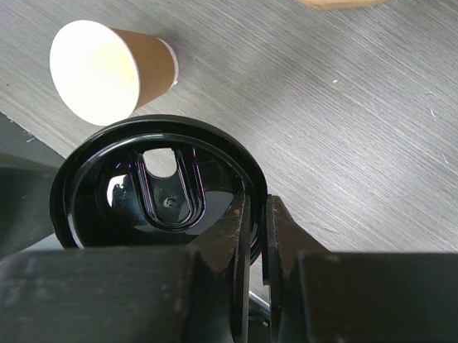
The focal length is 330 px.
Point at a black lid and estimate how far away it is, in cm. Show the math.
Pixel: (108, 201)
Endpoints: (56, 177), (266, 192)
Apparent span = √((266 - 56)² + (192 - 177)²) = 211 px
Physical span ≈ 8.5 cm
Depth = focal length · physical span / apparent span = 330 · 8.5 / 211 = 13.3 cm
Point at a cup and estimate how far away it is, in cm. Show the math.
Pixel: (109, 71)
Endpoints: (98, 125), (122, 29)
Apparent span = √((122 - 98)² + (125 - 29)²) = 99 px
Physical span ≈ 8.7 cm
Depth = focal length · physical span / apparent span = 330 · 8.7 / 99 = 29.0 cm
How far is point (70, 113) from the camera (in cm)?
41.3
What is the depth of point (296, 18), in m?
0.303
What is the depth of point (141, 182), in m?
0.144
